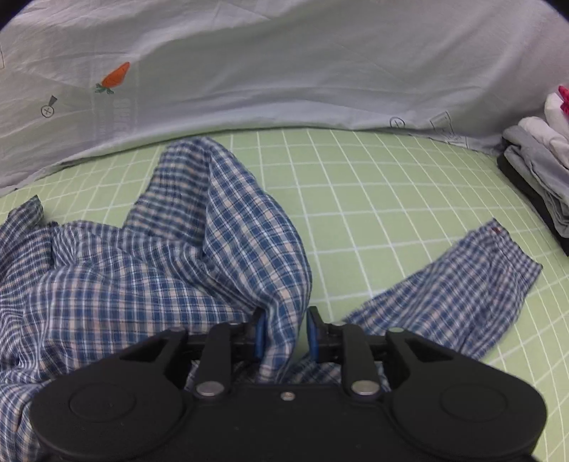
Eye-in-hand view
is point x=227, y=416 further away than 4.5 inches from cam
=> no
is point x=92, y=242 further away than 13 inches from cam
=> no
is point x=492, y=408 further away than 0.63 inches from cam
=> yes
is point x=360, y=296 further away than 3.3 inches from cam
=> yes
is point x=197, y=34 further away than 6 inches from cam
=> yes
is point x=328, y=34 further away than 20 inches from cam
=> no
